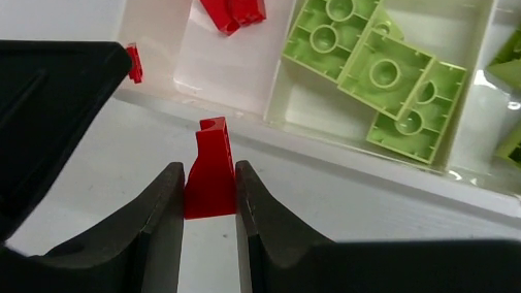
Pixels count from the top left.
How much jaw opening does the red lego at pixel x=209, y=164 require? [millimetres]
Approx. 15 millimetres
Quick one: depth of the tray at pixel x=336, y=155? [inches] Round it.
Approx. 7 inches
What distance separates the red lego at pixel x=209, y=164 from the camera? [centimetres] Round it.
Approx. 14 centimetres
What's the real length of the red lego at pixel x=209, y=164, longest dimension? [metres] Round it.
Approx. 0.04 metres
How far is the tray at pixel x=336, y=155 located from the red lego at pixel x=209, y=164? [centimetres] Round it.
Approx. 6 centimetres
